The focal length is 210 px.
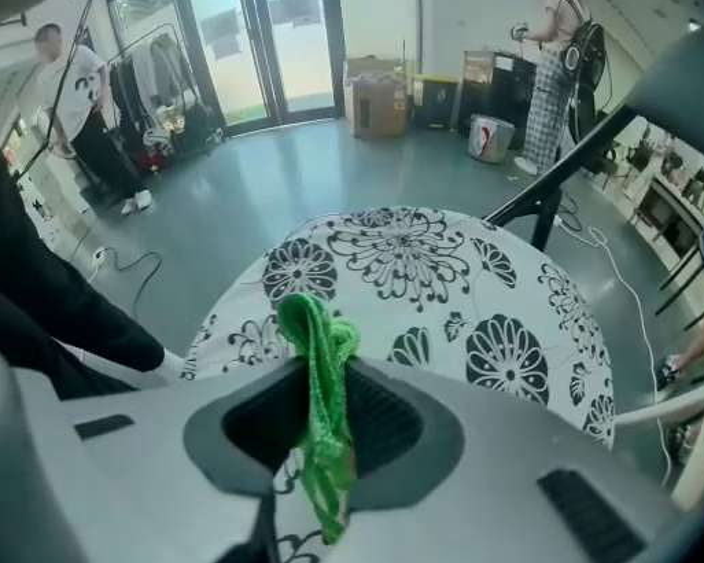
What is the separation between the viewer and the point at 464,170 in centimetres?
125.9

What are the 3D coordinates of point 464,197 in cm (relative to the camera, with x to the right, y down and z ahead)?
(67.0, -47.5, 108.5)

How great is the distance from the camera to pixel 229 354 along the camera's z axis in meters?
0.153

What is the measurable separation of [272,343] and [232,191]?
143.5 cm

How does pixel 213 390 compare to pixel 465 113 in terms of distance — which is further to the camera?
pixel 465 113

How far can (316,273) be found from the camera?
20.5 cm

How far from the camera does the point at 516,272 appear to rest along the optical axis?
19.7cm

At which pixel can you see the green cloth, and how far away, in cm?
[319, 363], 10.1 cm

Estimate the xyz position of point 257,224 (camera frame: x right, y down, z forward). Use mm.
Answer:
(-494, -294, 979)

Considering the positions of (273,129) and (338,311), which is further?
(273,129)

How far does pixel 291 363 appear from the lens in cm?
9.7

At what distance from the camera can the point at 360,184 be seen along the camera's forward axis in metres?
1.188

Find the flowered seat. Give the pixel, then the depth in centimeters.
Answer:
[438, 279], 20.5 centimeters

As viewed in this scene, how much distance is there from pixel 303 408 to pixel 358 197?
1149 millimetres

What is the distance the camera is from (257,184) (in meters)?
1.224

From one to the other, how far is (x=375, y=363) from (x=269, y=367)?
5.1 cm

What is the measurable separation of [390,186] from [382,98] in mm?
980

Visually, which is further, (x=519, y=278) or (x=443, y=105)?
(x=443, y=105)

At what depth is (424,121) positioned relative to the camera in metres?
1.723
